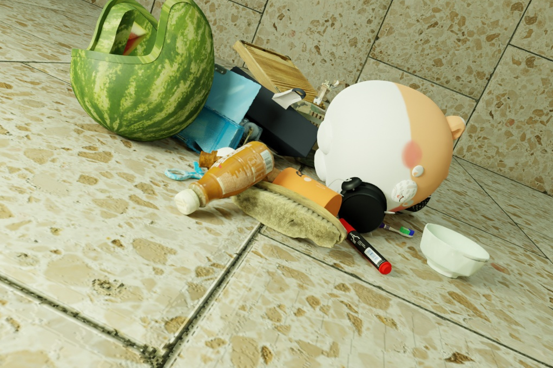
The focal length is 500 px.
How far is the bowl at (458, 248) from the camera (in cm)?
86.5
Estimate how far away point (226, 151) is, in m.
0.79
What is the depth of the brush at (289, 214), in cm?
74.9
